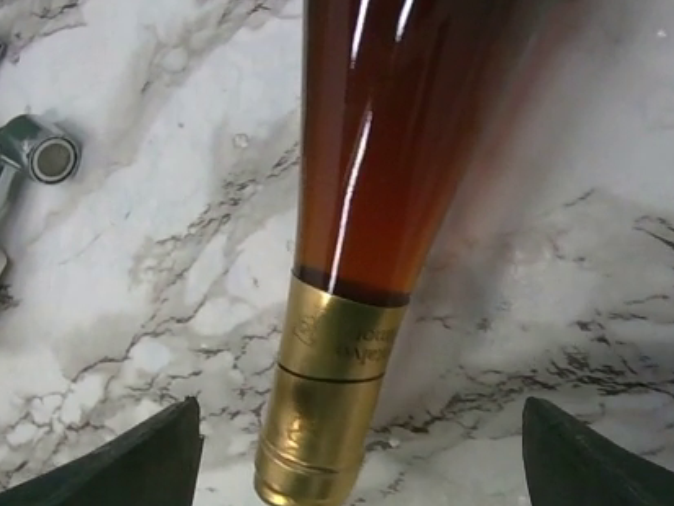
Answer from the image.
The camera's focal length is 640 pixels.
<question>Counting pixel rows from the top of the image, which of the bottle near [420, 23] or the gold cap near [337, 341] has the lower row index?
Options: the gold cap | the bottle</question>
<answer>the bottle</answer>
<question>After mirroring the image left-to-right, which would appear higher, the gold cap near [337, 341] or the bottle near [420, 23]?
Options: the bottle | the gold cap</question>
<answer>the bottle</answer>
